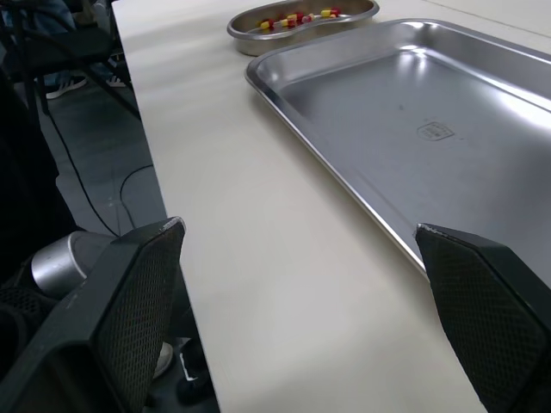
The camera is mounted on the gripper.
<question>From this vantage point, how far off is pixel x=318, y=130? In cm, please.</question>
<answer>25.2 cm</answer>
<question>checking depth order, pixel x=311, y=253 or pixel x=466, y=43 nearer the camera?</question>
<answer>pixel x=311, y=253</answer>
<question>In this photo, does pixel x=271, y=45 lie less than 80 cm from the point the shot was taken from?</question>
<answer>yes</answer>
